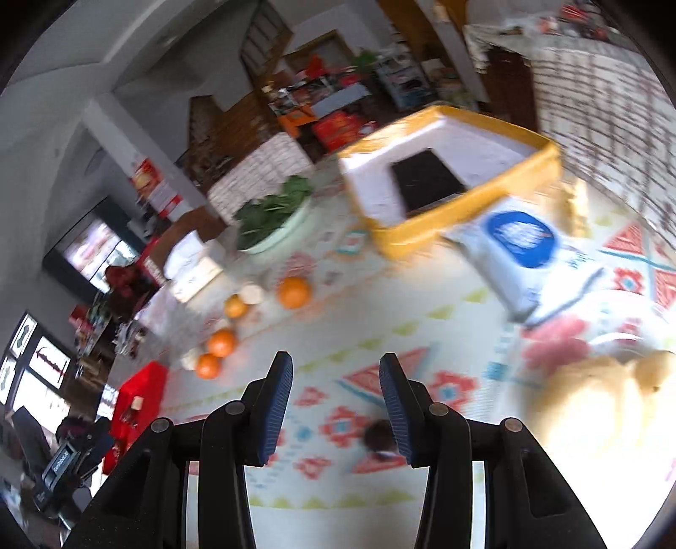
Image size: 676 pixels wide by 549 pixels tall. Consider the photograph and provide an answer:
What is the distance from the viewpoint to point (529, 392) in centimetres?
11.6

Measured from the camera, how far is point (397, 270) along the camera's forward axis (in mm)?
246

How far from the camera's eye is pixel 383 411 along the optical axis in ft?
0.548

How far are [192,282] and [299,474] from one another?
0.483 meters

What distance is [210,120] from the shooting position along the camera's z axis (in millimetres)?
3575

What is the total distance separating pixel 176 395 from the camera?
13.20 inches

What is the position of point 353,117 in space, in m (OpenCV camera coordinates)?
(0.197, -1.735, 2.162)

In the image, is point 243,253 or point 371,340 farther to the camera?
point 243,253

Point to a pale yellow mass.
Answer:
[591, 406]

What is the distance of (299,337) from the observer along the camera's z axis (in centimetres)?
26.3

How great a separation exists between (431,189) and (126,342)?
3.744ft

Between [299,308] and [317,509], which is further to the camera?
[299,308]

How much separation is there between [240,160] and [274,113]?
1.340 metres

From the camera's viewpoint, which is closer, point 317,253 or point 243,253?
point 317,253

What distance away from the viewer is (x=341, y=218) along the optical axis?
1.219 feet

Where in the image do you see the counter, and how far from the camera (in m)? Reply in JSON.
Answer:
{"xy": [422, 294], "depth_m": 0.211}

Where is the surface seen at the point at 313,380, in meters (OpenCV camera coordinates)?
(-0.018, 0.078, 0.219)

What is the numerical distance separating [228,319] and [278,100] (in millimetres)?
2787

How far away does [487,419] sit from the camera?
12.3 centimetres
